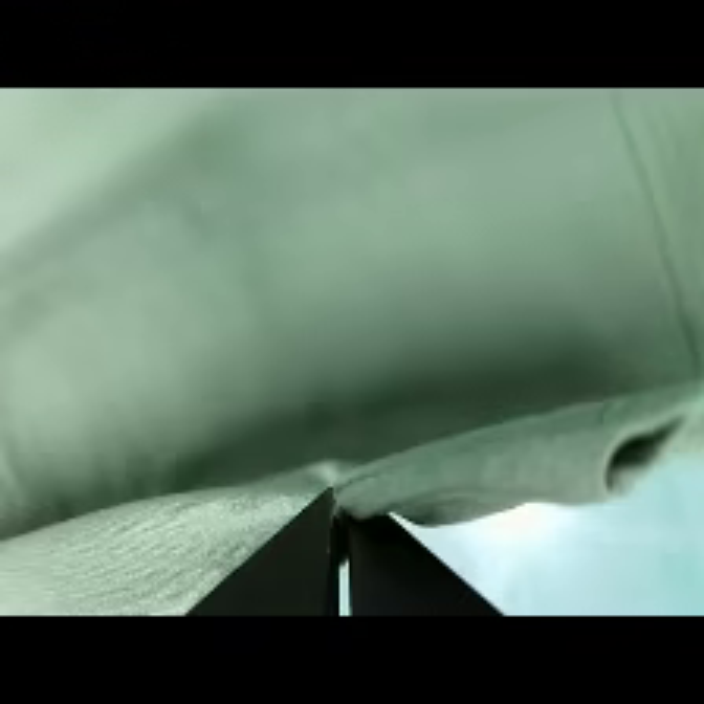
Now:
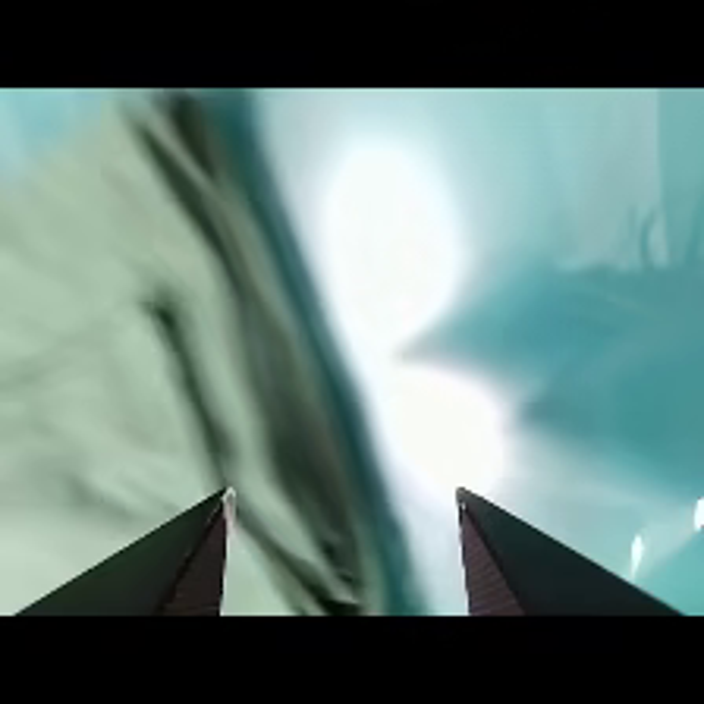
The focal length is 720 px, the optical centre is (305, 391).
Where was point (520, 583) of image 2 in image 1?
on the gripper
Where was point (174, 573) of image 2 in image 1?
on the gripper
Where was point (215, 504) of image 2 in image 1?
on the gripper
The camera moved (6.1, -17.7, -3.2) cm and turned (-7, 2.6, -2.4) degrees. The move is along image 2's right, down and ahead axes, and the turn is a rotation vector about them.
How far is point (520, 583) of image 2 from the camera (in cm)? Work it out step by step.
In image 1: it moves with the camera, so can't triangulate
Depth ~ 12.3 cm
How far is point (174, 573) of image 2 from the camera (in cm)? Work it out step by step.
In image 1: it moves with the camera, so can't triangulate
Depth ~ 12.6 cm
